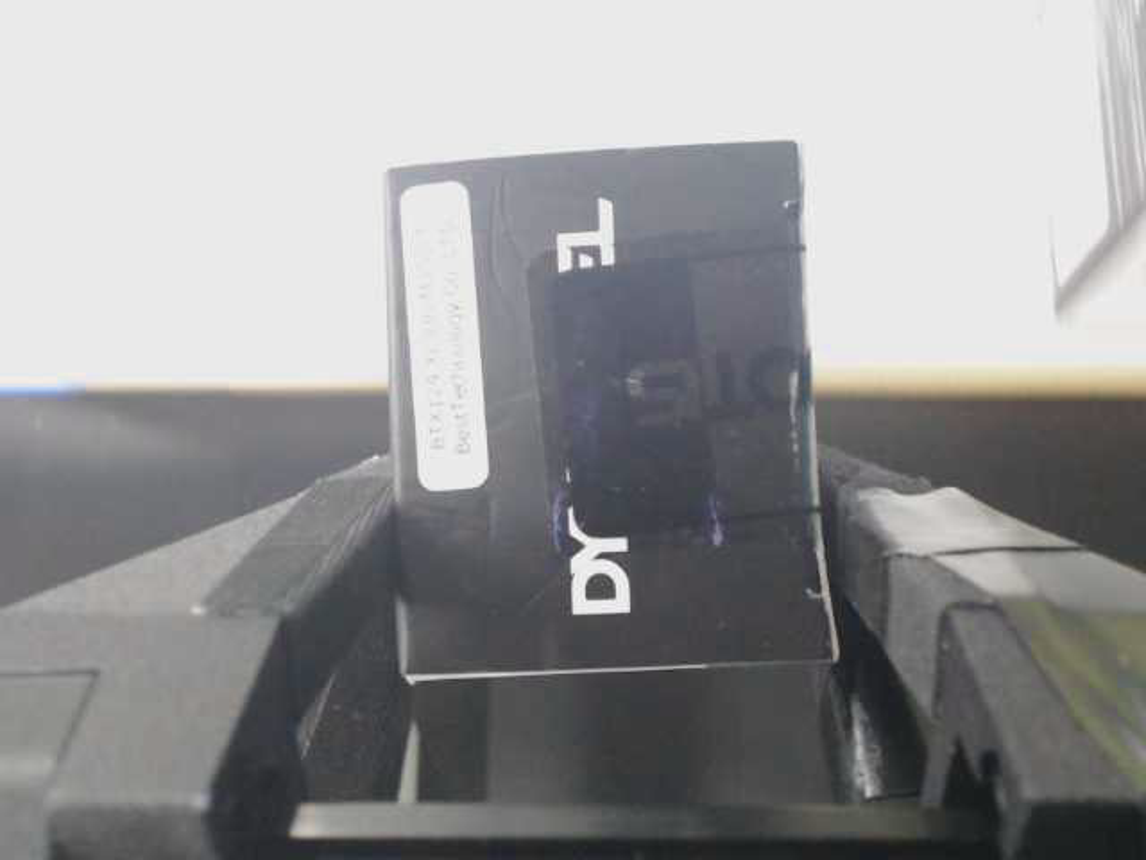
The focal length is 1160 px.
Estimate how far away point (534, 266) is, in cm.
12.2
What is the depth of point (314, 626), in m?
0.102
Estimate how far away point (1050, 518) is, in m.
0.293
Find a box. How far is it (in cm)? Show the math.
Location: (602, 434)
Edges: (594, 152), (619, 670)
Size in pixels = sqrt((619 - 594)**2 + (670 - 152)**2) = 519 px
Physical size ~ 5.3 cm
Distance = focal length * physical size / size in pixels = 1160 * 5.3 / 519 = 11.8 cm
